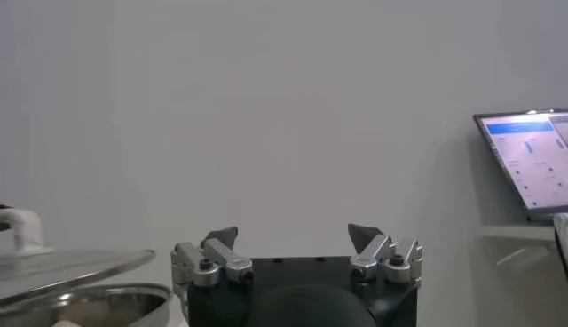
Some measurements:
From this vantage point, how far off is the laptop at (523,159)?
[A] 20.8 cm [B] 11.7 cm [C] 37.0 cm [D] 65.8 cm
[D]
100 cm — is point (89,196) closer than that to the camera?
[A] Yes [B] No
[A]
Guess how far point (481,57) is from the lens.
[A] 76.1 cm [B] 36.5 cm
[A]
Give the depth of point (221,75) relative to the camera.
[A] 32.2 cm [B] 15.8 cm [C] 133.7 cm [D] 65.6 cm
[D]
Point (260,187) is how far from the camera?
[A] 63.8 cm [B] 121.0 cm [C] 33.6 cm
[A]
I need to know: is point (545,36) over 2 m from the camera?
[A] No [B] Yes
[A]
